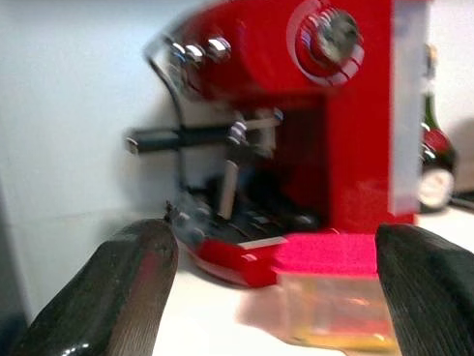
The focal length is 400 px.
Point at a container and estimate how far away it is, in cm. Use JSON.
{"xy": [336, 287], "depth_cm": 27.4}
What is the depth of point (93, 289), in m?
0.065
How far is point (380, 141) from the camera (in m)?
0.405
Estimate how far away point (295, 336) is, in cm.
30.1
